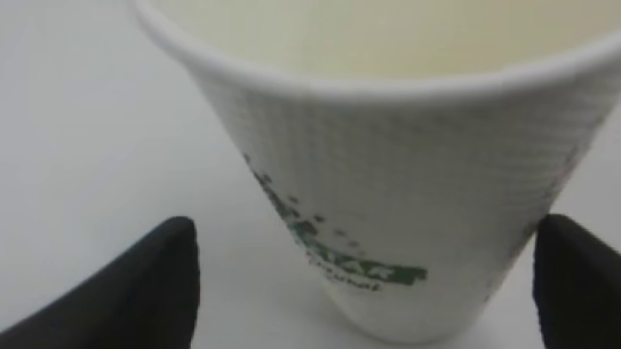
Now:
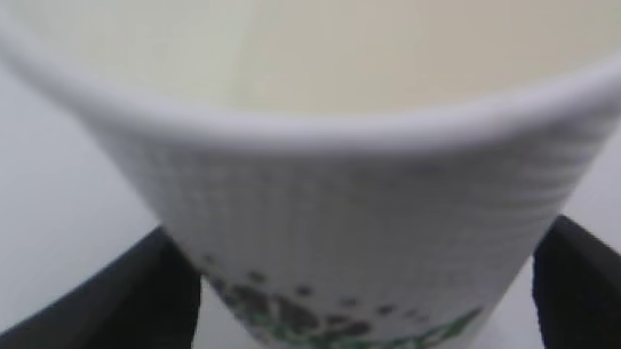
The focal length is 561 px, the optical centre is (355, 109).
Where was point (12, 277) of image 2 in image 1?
[50, 137]
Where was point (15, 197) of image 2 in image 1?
[54, 85]
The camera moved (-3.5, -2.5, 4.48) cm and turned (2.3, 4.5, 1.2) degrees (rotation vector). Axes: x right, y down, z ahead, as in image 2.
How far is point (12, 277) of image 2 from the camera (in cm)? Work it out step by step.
In image 1: (50, 137)
Lens distortion: small
With the camera's turn undone = (50, 137) rotated by (-2.3, -4.5, -1.2) degrees = (-10, 169)
Disparity in y = 169 − 277 = -108 px
Pixels from centre = 169 − 109 = 60 px
Depth = (focal length × move down − pixels from centre × move ahead) ÷ disparity = (561 × (-2.5) − 60 × 4.48) ÷ (-108) = (-1402.5 − 268.8) ÷ (-108) = -1671.3 ÷ (-108) = 15.5 cm
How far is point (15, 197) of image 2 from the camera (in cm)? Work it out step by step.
In image 1: (54, 85)
Lens distortion: small
With the camera's turn undone = (54, 85) rotated by (-2.3, -4.5, -1.2) degrees = (-5, 114)
Disparity in y = 114 − 197 = -83 px
Pixels from centre = 114 − 109 = 5 px
Depth = (focal length × move down − pixels from centre × move ahead) ÷ disparity = (561 × (-2.5) − 5 × 4.48) ÷ (-83) = (-1402.5 − 22.4) ÷ (-83) = -1424.9 ÷ (-83) = 17.2 cm
